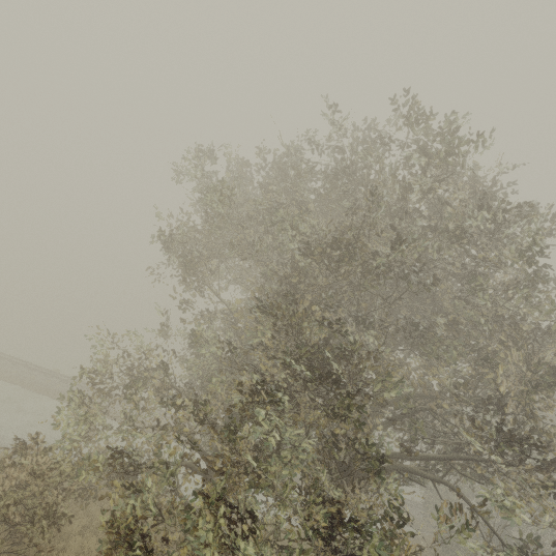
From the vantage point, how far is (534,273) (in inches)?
315

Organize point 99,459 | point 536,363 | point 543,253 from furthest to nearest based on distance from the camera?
1. point 536,363
2. point 99,459
3. point 543,253

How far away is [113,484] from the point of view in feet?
26.4

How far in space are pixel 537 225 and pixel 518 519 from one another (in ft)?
19.9

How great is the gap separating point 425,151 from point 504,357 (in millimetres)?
5252

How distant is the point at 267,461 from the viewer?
758cm

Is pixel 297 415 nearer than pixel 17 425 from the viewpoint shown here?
Yes

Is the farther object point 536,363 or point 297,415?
point 536,363

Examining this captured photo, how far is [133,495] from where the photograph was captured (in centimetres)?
711

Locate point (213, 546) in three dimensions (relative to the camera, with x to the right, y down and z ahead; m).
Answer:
(-1.10, 4.48, 5.70)

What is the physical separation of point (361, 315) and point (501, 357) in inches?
142

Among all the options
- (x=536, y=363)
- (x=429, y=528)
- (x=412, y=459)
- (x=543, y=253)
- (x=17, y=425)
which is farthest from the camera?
(x=429, y=528)

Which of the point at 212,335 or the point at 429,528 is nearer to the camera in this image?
the point at 212,335

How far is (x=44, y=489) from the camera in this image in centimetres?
875

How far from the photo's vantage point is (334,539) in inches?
252

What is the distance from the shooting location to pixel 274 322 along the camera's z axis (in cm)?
788

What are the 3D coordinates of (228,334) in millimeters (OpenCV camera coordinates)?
(-1848, 2033, 12074)

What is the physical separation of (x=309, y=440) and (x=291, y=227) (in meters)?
5.09

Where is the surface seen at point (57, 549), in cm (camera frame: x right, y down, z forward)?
(-686, 836, 1020)

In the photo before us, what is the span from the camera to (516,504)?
727 centimetres

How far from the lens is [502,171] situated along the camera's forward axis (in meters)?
9.13

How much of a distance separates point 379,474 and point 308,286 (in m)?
4.36
